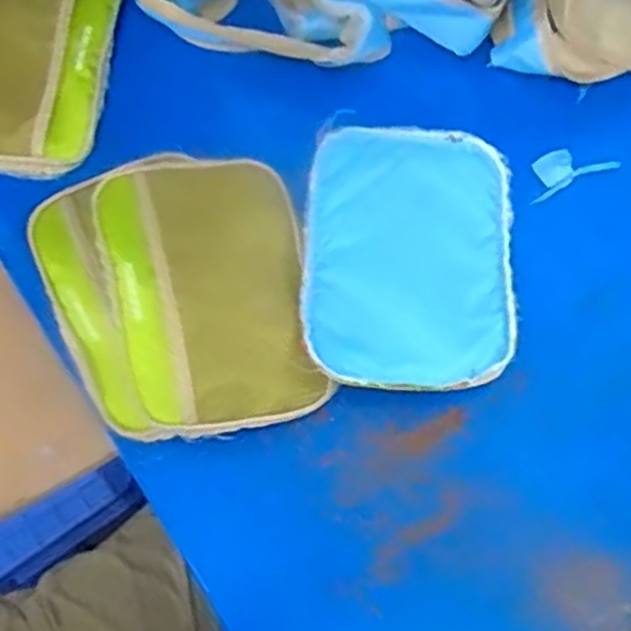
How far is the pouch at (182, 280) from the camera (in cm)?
51.7
